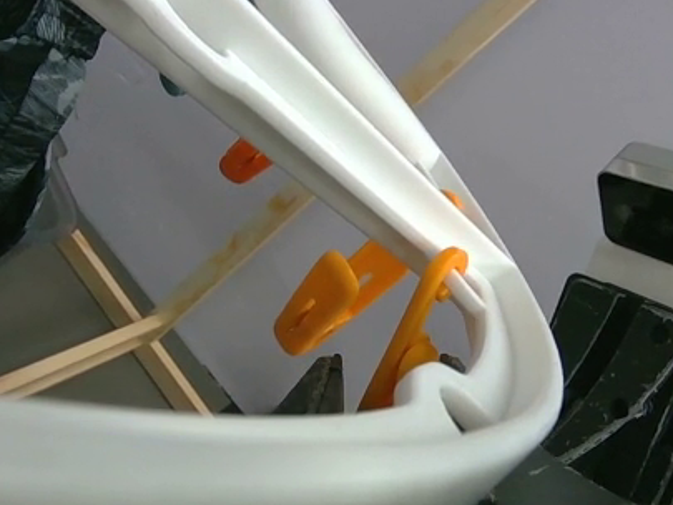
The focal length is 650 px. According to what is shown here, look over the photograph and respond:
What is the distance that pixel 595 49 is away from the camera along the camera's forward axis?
0.552 metres

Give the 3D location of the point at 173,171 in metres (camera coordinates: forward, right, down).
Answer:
(0.697, -0.170, -0.085)

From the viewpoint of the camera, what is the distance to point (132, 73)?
69.3 cm

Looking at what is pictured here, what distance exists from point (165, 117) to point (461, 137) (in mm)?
309

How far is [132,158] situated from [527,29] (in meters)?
0.423

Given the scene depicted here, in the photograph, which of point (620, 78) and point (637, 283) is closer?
point (637, 283)

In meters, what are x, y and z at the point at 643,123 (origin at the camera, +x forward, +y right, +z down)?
(0.553, 0.270, -0.113)

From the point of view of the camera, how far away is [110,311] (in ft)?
2.116

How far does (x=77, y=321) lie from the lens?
0.612 metres

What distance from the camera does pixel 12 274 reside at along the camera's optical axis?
0.592 m

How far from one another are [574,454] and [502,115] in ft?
1.378

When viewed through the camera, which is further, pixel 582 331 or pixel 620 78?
pixel 620 78

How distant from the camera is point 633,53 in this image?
0.544 m

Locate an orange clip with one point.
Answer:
[339, 304]

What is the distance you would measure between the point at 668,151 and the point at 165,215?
0.560 m

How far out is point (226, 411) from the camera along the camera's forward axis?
689 mm

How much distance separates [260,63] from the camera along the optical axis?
0.337ft
